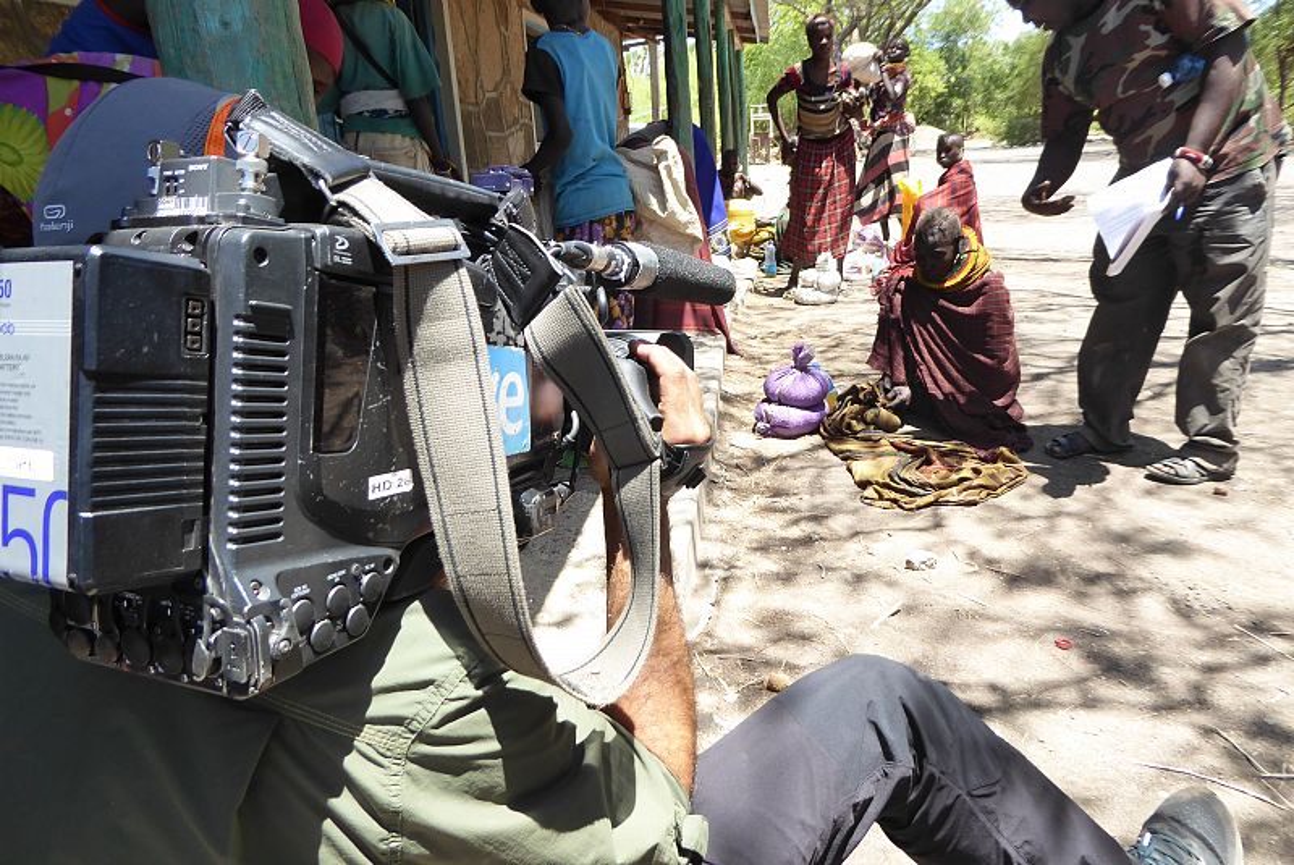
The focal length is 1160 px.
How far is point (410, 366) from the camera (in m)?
0.947
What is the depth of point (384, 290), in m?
0.946
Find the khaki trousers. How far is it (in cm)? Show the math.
Pixel: (1215, 317)
Edges: (1128, 447), (1254, 168)
Size in the image = sqrt((1254 - 1128)^2 + (447 - 168)^2) = 306 px
Physical size ≈ 76.0 cm
Depth = focal length * physical size / size in the image = 1160 * 76.0 / 306 = 288.1 cm
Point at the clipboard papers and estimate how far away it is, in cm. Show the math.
Pixel: (1129, 212)
Edges: (1105, 272), (1165, 159)
Size in the image = sqrt((1165 - 1105)^2 + (272 - 159)^2) = 128 px
Physical size ≈ 28.8 cm
Depth = focal length * physical size / size in the image = 1160 * 28.8 / 128 = 261.0 cm
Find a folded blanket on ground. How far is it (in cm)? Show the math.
Pixel: (913, 459)
Edges: (819, 429), (1013, 489)
Size in the image = sqrt((1013 - 819)^2 + (489 - 429)^2) = 203 px
Physical size ≈ 55.3 cm
Depth = focal length * physical size / size in the image = 1160 * 55.3 / 203 = 316.0 cm
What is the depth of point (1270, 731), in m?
1.960
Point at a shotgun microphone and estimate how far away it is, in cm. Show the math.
Pixel: (651, 270)
Edges: (553, 249), (736, 288)
Size in the image = sqrt((736 - 553)^2 + (288 - 249)^2) = 187 px
Physical size ≈ 19.9 cm
Depth = focal length * physical size / size in the image = 1160 * 19.9 / 187 = 123.4 cm
